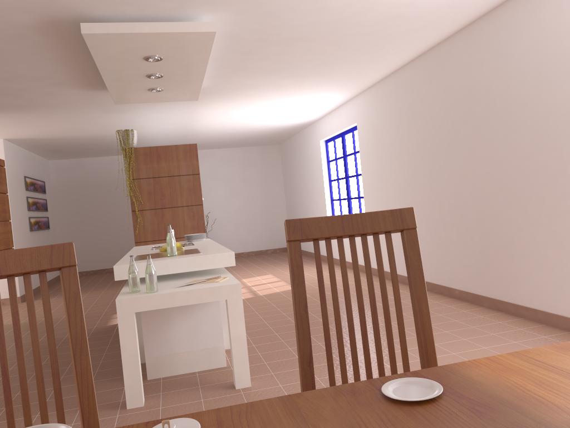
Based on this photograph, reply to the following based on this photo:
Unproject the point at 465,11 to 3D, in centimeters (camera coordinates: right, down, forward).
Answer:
(145, -162, 396)

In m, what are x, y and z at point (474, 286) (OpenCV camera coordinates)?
(1.77, 0.67, 4.61)

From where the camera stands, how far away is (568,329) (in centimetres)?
354

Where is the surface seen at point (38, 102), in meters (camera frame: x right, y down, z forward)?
(-2.74, -1.24, 5.50)

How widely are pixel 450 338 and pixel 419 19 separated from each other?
2.54 meters

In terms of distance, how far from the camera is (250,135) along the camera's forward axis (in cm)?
964

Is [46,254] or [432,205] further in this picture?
[432,205]

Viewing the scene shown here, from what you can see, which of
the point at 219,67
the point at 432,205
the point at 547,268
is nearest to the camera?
the point at 547,268

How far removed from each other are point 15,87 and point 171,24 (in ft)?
7.67

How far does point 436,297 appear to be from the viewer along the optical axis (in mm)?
5061

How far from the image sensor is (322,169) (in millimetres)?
8675

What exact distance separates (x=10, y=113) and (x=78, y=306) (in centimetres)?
575

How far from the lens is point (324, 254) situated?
29.7 feet

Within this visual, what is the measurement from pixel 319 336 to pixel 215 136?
6.07 m

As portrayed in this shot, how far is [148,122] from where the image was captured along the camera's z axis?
7.32 metres

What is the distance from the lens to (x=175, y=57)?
156 inches

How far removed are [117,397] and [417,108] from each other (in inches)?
158

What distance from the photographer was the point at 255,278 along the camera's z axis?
768 cm

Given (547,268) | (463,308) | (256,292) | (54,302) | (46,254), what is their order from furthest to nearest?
1. (54,302)
2. (256,292)
3. (463,308)
4. (547,268)
5. (46,254)

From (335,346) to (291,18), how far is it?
8.20 ft

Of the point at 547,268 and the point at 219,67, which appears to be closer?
the point at 547,268

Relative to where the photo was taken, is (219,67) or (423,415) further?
(219,67)

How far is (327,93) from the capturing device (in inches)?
256
